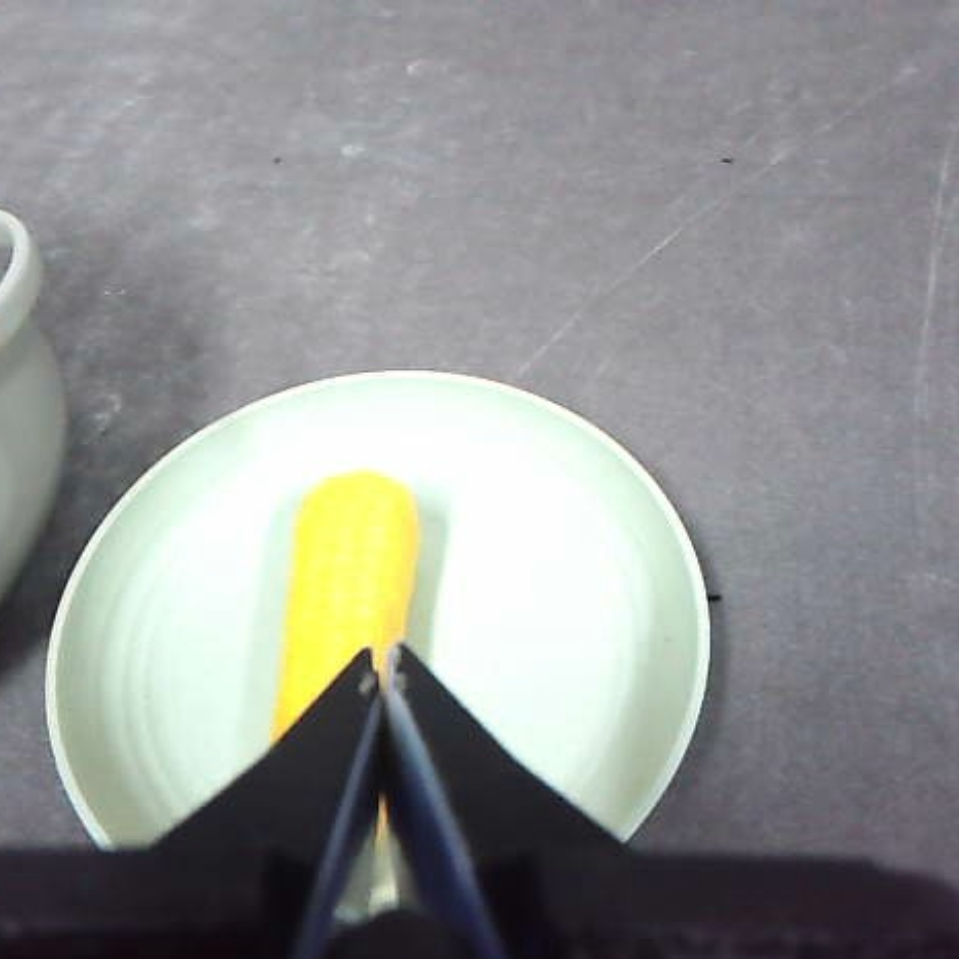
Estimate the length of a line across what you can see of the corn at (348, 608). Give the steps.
Real size ≈ 3.8 cm
Opposite edges: (284, 601), (408, 616)
Size in pixels = sqrt((408 - 284)^2 + (616 - 601)^2) = 125 px
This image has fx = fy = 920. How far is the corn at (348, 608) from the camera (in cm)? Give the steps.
Distance = focal length * real size / size in pixels = 920 * 3.8 / 125 = 28.0 cm
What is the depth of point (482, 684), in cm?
28.8
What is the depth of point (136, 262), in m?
0.458
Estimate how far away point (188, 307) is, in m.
0.430
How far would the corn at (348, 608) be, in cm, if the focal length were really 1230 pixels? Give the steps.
Distance = focal length * real size / size in pixels = 1230 * 3.8 / 125 = 37.4 cm
